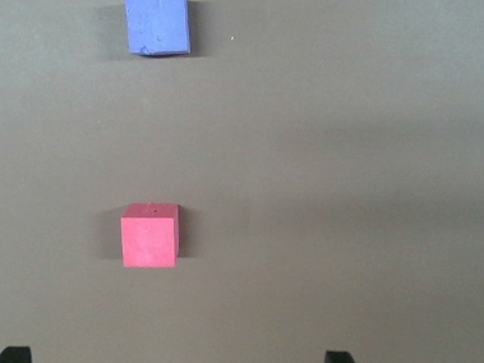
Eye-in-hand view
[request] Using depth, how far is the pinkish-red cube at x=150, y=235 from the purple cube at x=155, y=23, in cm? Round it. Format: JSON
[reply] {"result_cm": 23}
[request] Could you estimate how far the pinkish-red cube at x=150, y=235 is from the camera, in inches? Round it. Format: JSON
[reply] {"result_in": 22}
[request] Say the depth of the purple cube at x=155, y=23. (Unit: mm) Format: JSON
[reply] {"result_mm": 508}
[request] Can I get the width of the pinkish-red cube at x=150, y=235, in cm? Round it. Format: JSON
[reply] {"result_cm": 6}
